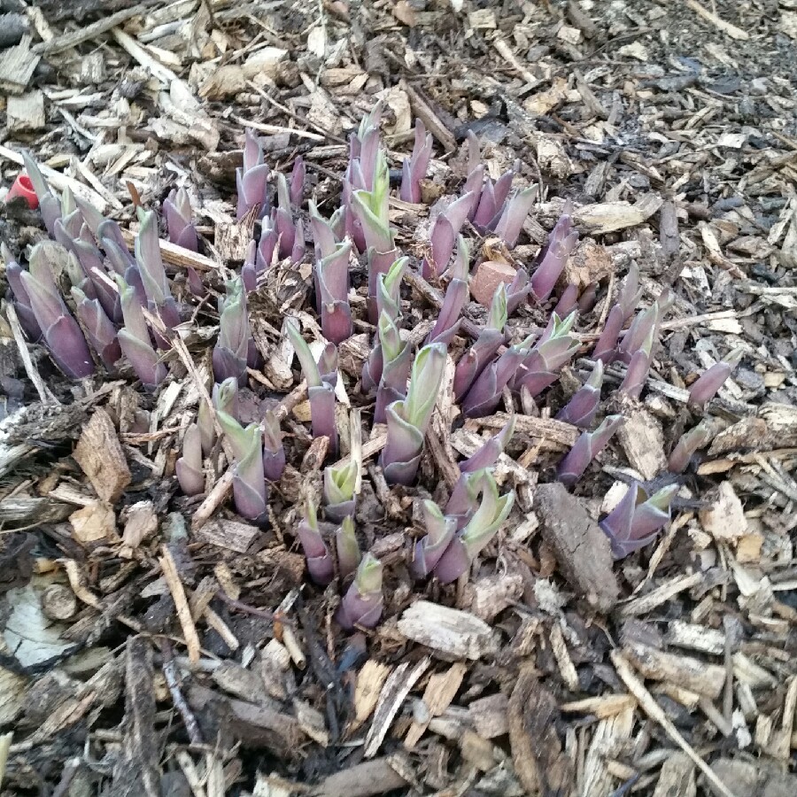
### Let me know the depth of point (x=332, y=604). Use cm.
52.6

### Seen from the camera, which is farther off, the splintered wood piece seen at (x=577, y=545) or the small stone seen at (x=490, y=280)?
small stone

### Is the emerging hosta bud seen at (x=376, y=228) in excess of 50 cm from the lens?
Yes.

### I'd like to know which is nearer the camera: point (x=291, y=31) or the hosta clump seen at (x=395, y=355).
hosta clump seen at (x=395, y=355)

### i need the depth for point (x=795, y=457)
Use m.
0.613

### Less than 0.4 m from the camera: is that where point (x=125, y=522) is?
No.

